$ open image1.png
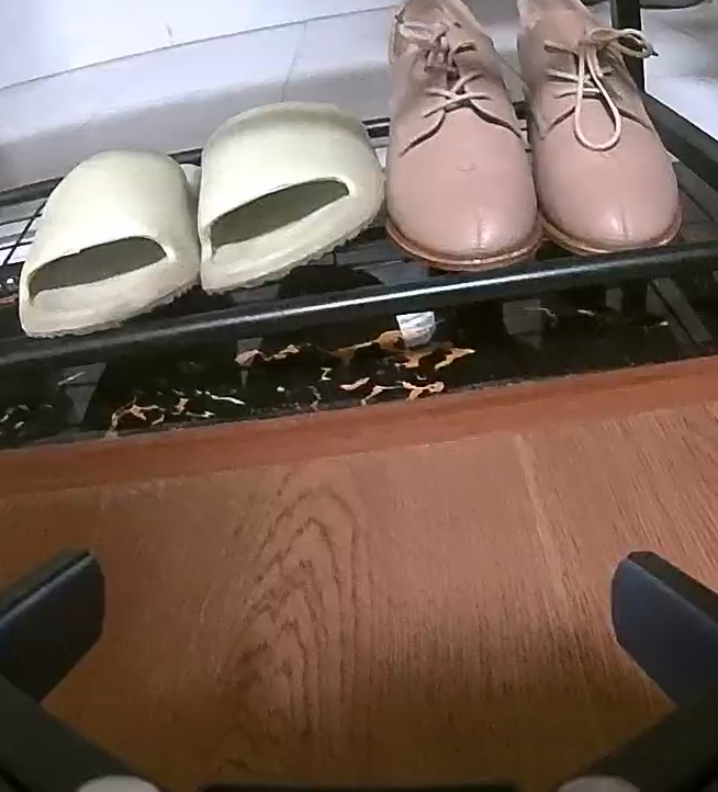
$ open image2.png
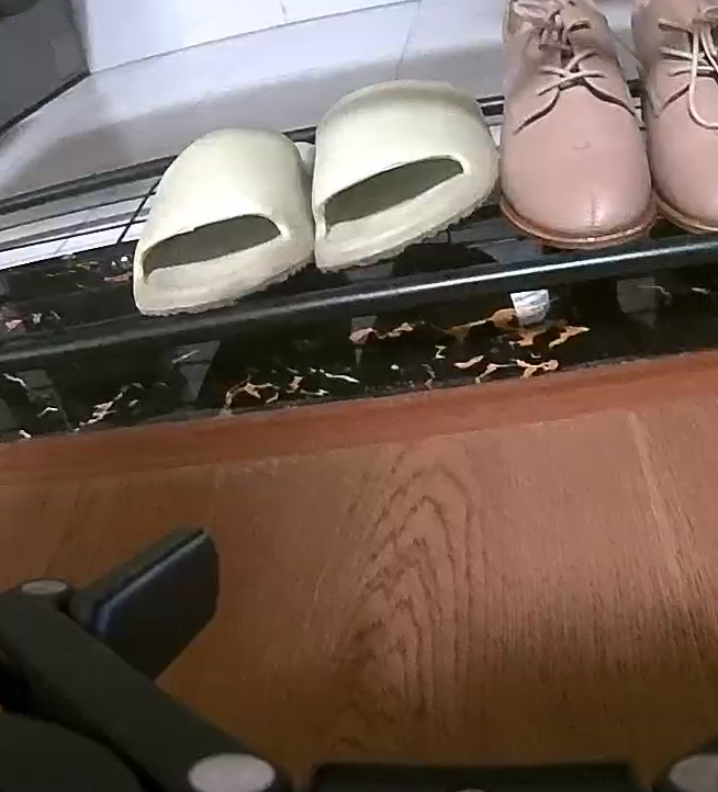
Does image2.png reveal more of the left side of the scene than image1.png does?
yes
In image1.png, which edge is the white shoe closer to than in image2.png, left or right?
left
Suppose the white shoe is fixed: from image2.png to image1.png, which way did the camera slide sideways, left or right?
right
